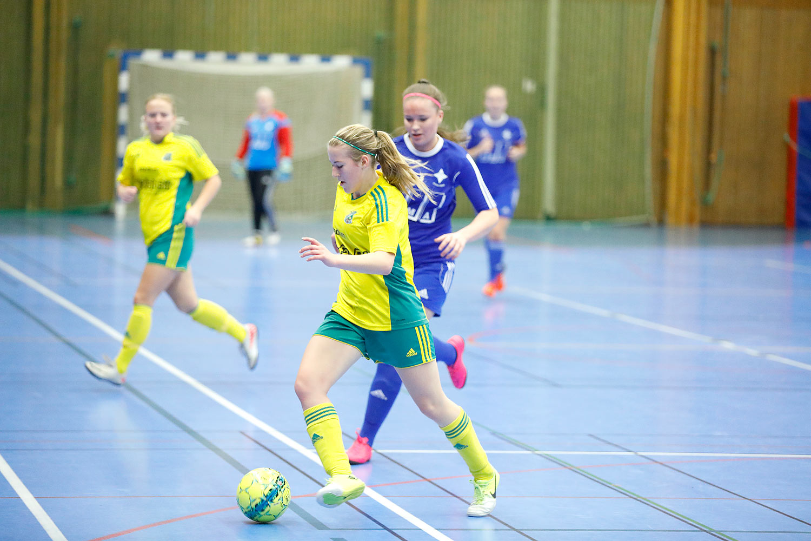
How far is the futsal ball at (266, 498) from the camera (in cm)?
738.3
